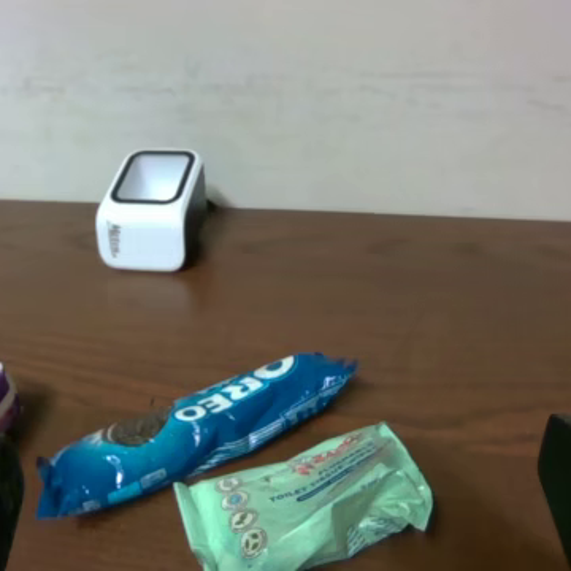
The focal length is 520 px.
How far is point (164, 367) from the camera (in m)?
0.378
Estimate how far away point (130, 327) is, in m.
0.422
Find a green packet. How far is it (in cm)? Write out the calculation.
Pixel: (289, 514)
Edges: (189, 542), (421, 473)
Size in the image = sqrt((421 - 189)^2 + (542 - 473)^2) = 242 px
Physical size ≈ 11.6 cm
Distance from the camera = focal length * physical size / size in the image = 520 * 11.6 / 242 = 24.9 cm
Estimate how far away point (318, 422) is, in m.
0.326
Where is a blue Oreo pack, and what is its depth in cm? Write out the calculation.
Pixel: (151, 451)
Edges: (41, 494), (352, 371)
Size in the image = sqrt((352 - 41)^2 + (494 - 371)^2) = 334 px
Physical size ≈ 18.7 cm
Distance from the camera = focal length * physical size / size in the image = 520 * 18.7 / 334 = 29.1 cm
